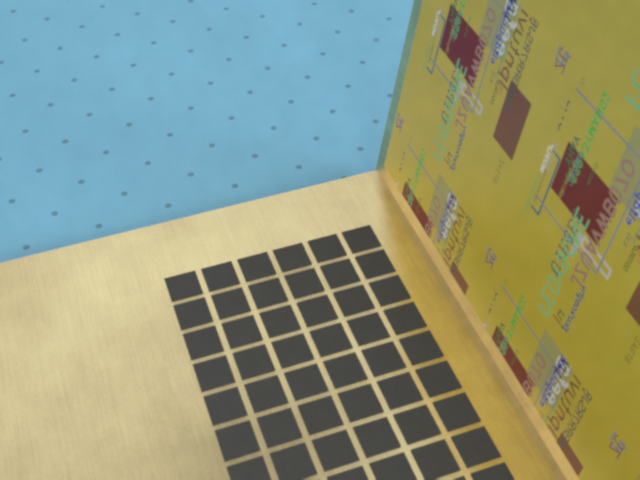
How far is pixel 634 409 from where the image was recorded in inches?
13.59

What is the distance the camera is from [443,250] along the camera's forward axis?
46.9 cm

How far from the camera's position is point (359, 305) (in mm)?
461

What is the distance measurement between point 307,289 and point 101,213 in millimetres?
135

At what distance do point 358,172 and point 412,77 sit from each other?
0.088 meters

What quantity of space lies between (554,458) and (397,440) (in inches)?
2.62

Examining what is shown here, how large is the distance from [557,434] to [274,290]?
152mm

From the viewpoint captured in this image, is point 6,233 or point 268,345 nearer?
point 268,345

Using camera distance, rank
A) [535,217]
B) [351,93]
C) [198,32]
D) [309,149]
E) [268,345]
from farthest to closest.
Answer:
[198,32]
[351,93]
[309,149]
[268,345]
[535,217]

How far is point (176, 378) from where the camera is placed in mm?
432

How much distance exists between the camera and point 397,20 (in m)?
0.661

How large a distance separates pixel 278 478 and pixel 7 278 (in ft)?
0.591

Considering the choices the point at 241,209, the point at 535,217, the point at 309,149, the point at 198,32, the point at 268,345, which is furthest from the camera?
the point at 198,32

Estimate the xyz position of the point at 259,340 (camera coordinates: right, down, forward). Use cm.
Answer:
(-2.9, 4.7, 44.6)

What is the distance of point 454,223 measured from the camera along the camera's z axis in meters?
0.455

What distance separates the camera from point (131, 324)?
1.491 ft

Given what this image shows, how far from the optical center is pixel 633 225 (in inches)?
13.06

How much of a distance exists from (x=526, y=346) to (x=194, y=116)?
27.3cm

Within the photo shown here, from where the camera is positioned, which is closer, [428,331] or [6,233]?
[428,331]

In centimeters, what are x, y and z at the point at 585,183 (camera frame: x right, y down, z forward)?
(9.9, -2.1, 35.4)

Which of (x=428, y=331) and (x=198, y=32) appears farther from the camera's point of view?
(x=198, y=32)

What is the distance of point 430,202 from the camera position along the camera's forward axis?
0.475m

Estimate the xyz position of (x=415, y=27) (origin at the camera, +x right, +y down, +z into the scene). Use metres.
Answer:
(0.047, -0.105, 0.466)
